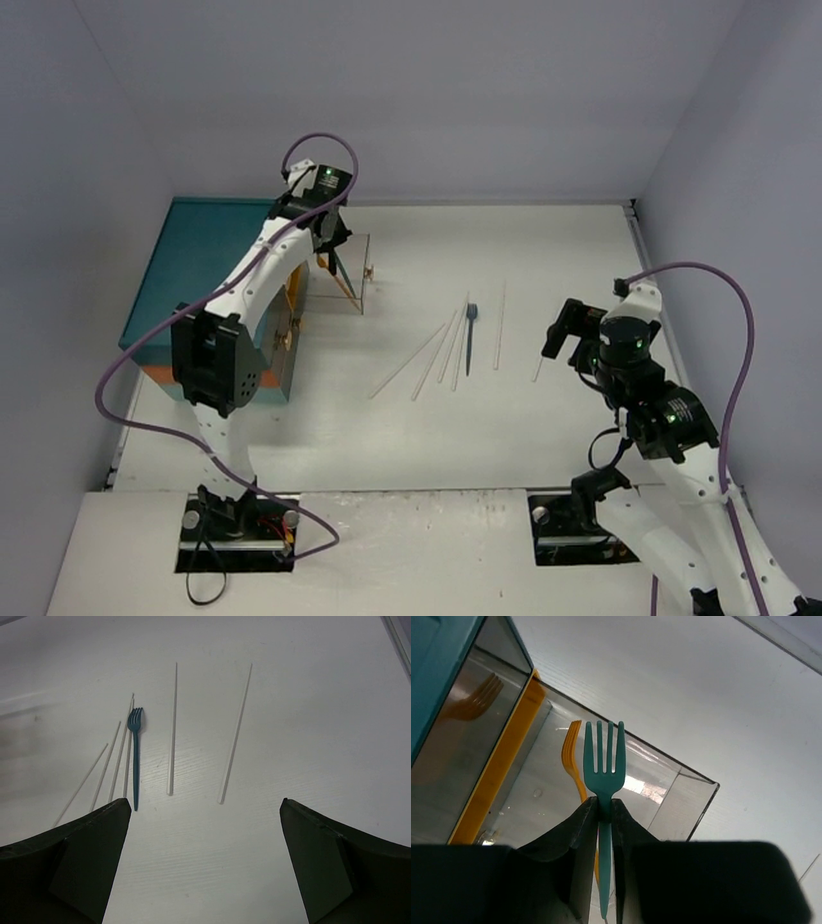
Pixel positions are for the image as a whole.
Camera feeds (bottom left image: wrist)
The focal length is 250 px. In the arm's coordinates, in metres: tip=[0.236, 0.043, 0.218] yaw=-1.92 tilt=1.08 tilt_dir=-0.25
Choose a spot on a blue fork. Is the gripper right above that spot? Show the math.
Blue fork: at (135, 754)
Where the gripper would land: (236, 816)
Offset right in the image ≈ -0.160 m
Offset up in the image ≈ 0.103 m
Image right, in the arm's axes = (cos(yaw), sin(yaw)) = (cos(-1.92), sin(-1.92)) = (-0.342, -0.940)
Image up, in the arm's axes = (-sin(yaw), cos(yaw)) = (0.940, -0.342)
Move = offset right × image right + offset up × image up = -0.160 × (-0.342, -0.940) + 0.103 × (0.940, -0.342) = (0.152, 0.115) m
Target = tip + move = (0.236, 0.043) + (0.152, 0.115) = (0.388, 0.158) m
Distance to move = √(0.152² + 0.115²) = 0.191 m
Lined up (within 0.02 m)? 0.191 ≥ 0.02, so no
